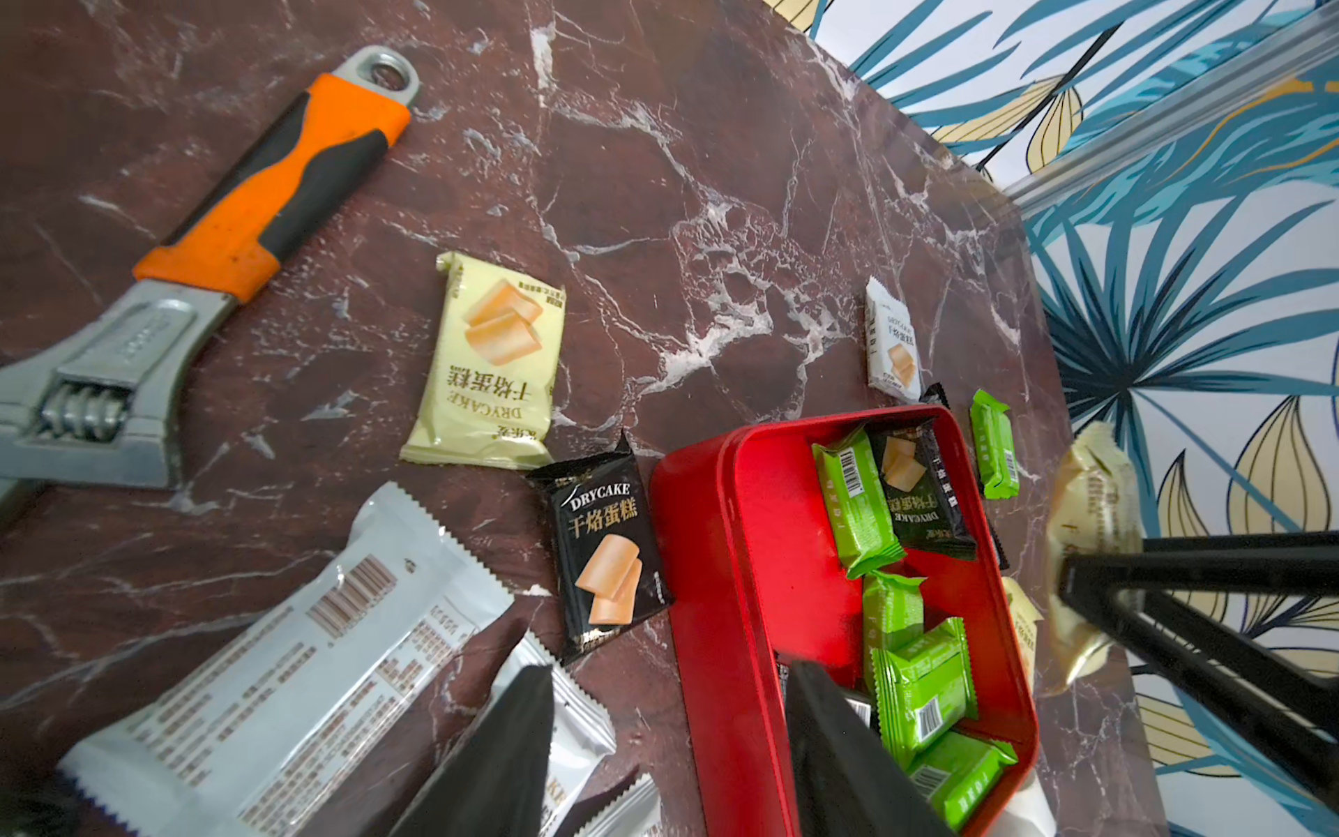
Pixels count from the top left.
In a left-right flipped copy of this picture, which side would the cream packet at (x=485, y=411) be on relative to the green packet at (x=848, y=475), right or left?
Answer:
right
Would nudging the green packet at (x=848, y=475) rightward in the camera's view give it more room from the cream packet at (x=485, y=411)?
Answer:
yes
